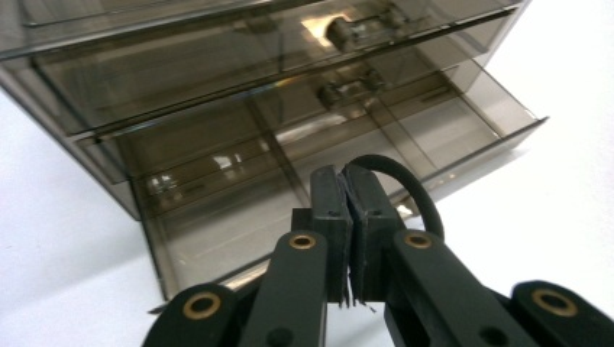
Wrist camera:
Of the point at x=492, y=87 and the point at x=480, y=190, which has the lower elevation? point at x=480, y=190
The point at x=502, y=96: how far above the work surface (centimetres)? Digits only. 2.6
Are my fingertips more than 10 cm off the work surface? Nope
